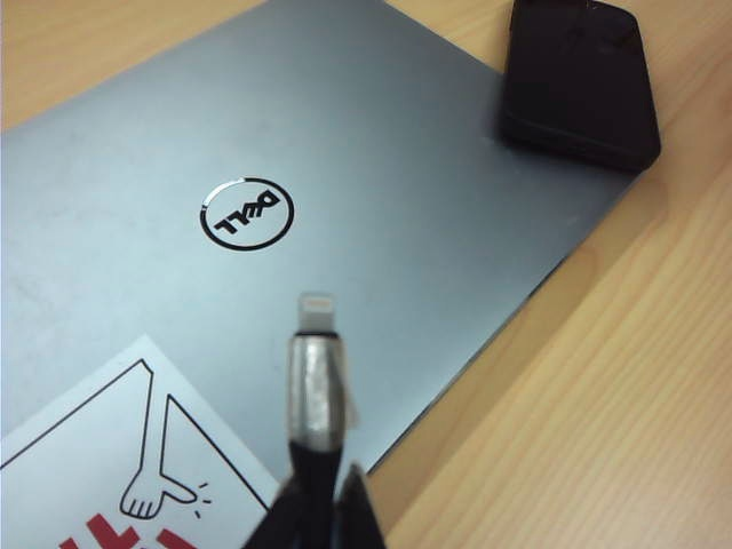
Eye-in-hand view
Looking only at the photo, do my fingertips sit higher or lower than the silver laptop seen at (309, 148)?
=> In the photo, the fingertips appear lower than the silver laptop seen at (309, 148).
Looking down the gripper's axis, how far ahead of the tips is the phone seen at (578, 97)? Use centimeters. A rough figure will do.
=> 21 centimeters.
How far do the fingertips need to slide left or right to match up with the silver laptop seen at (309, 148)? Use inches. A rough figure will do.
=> 1 inch to the left.
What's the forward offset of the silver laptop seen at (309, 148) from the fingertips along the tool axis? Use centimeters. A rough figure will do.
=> 18 centimeters.
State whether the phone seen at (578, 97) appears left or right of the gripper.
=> Right.
